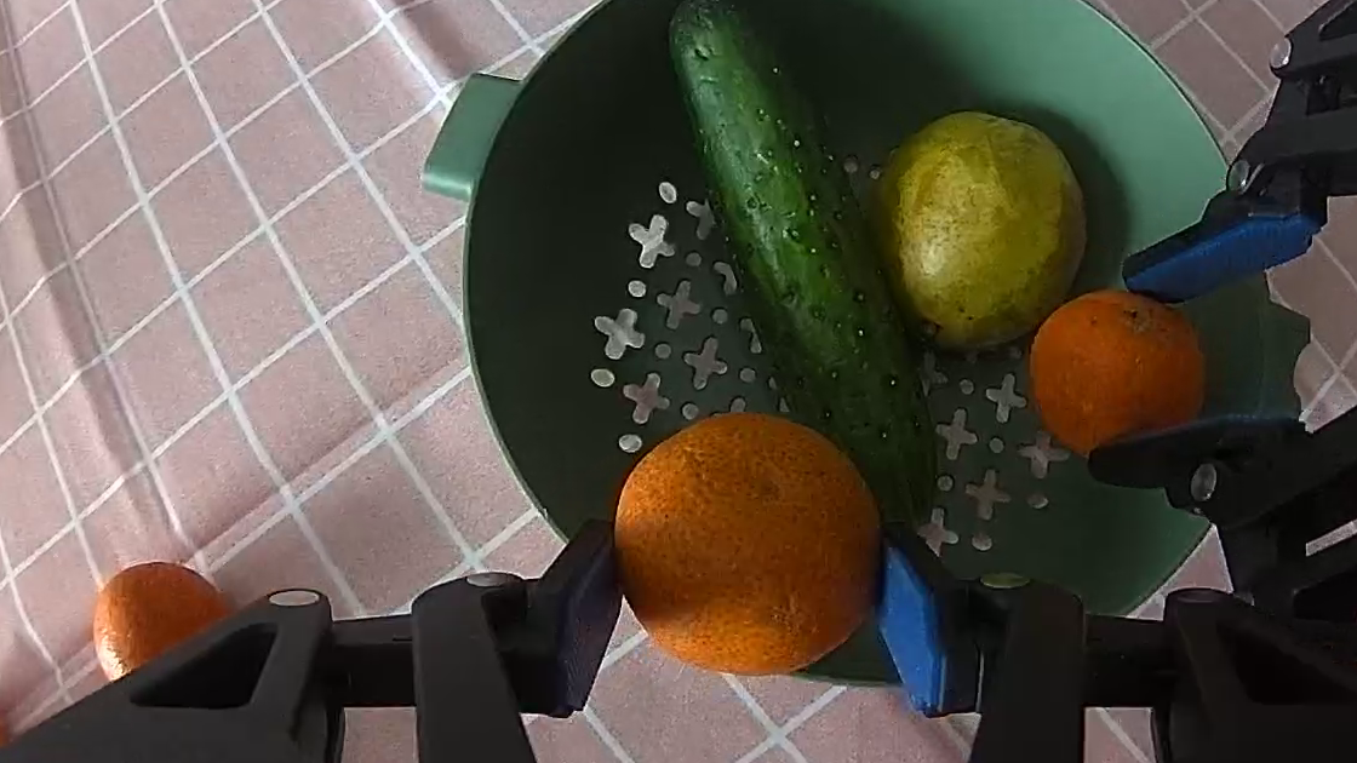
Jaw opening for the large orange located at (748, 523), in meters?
It measures about 0.042 m.

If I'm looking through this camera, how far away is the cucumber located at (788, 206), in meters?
Its depth is about 0.226 m.

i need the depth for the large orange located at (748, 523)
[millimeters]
Maybe 136 mm.

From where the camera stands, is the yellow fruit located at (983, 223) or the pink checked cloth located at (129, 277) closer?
The nearer one is the yellow fruit.

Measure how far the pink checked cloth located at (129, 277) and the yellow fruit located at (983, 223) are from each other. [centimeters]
Approximately 29.0 cm.

